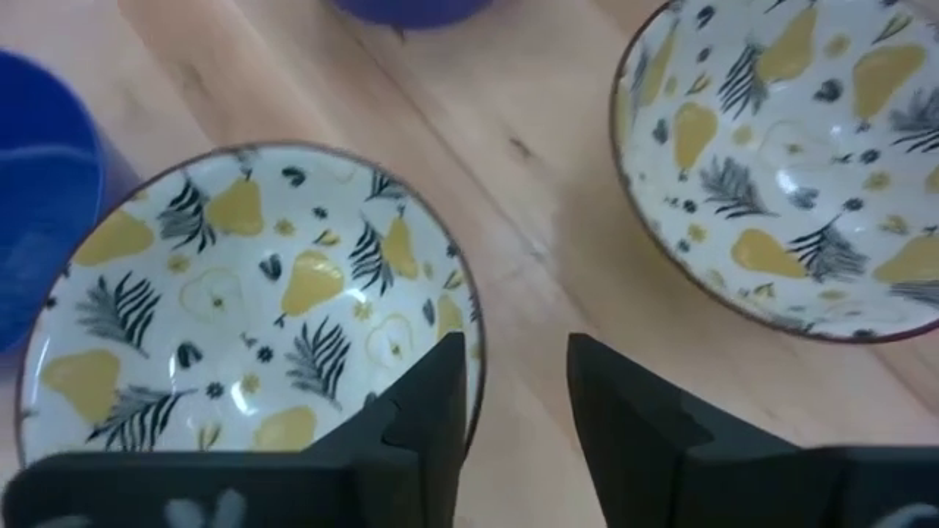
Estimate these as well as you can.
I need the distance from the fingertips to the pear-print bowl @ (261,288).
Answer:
3.9 inches
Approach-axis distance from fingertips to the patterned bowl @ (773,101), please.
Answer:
3.7 inches
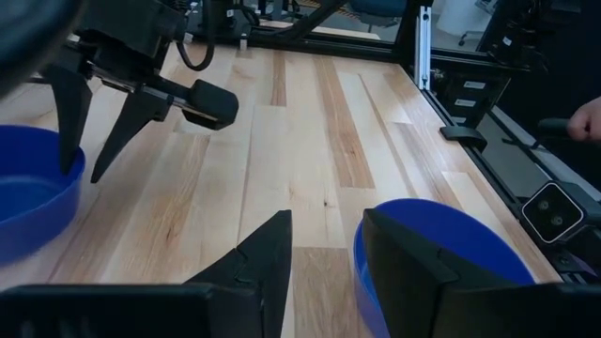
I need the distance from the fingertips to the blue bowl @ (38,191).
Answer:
10.9 inches
